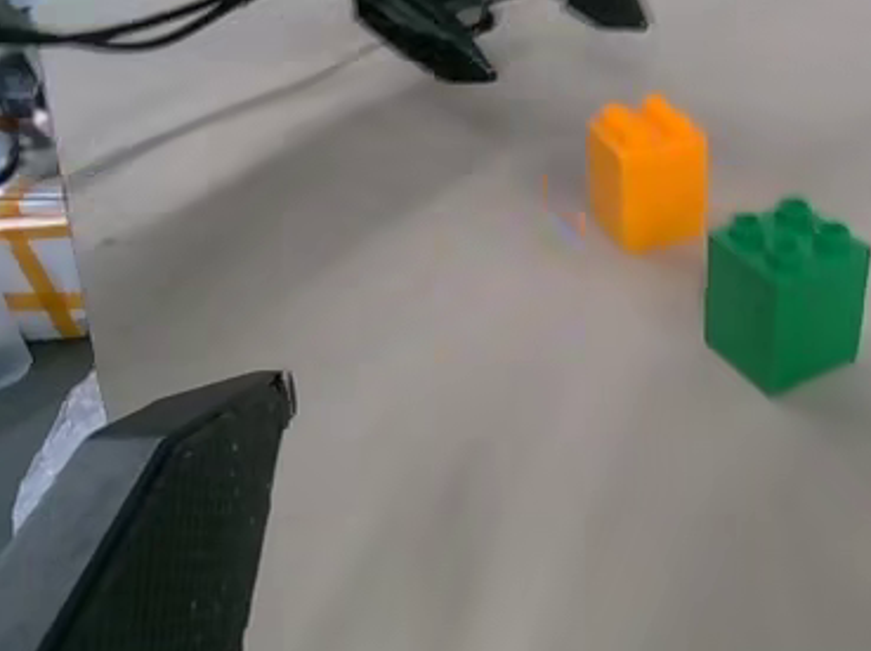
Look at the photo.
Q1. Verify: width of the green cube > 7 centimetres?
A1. No.

